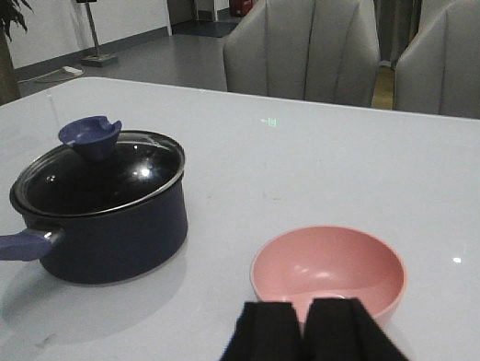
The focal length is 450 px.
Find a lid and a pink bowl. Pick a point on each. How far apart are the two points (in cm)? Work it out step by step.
Lid: at (66, 183), depth ≈ 45.1 cm
Pink bowl: at (319, 262), depth ≈ 45.3 cm
Difference across the image ≈ 26.2 cm
Depth difference = 45.3 - 45.1 = 0.2 cm
Straight-line distance = √(difference across the image² + depth difference²) = √(26.2² + 0.2²) = 26.2 cm
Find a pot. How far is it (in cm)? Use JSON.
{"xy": [98, 203], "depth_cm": 42.6}
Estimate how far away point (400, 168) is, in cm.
68.1
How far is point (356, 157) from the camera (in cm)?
71.4
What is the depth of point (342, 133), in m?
0.798
